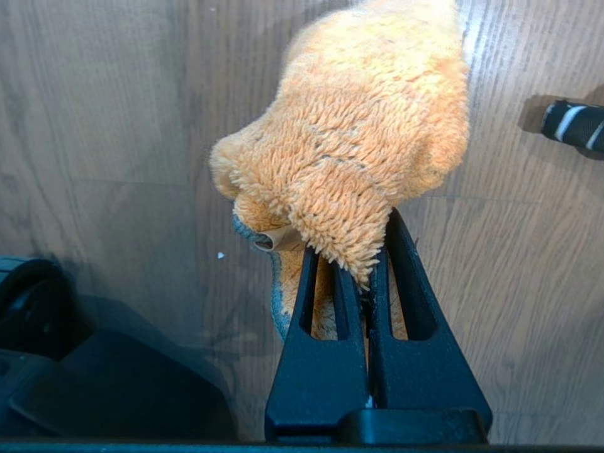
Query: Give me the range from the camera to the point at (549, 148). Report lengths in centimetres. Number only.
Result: 38.5
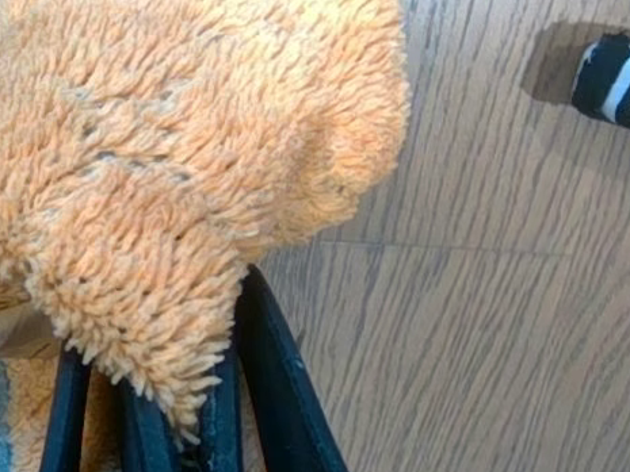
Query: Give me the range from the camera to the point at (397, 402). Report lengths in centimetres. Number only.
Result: 47.4
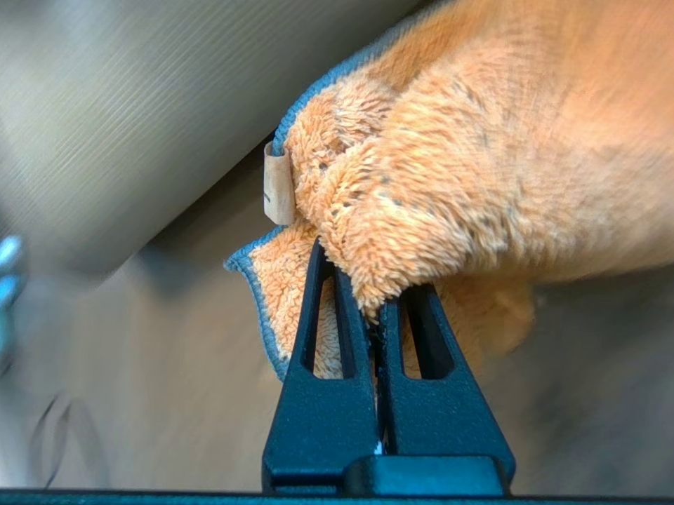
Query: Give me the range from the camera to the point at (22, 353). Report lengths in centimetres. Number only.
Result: 108.3
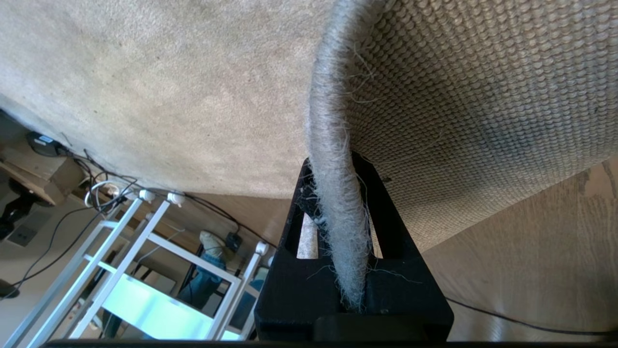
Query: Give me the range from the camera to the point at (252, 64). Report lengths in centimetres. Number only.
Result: 37.1
